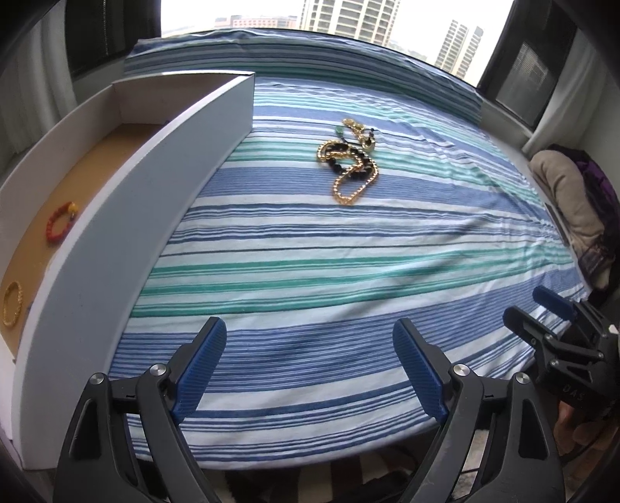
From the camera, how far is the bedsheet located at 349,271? 20.3 cm.
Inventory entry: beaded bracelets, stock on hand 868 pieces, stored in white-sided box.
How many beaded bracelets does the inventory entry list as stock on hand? 868 pieces
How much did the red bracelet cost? I can't tell the red bracelet's price from a photo.
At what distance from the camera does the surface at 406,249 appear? 22.7 cm.
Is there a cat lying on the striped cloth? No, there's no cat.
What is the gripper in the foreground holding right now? The gripper isn't holding anything; its jaws are open and empty.
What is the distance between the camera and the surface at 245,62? 40.7 cm.
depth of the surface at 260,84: 40.4 cm.
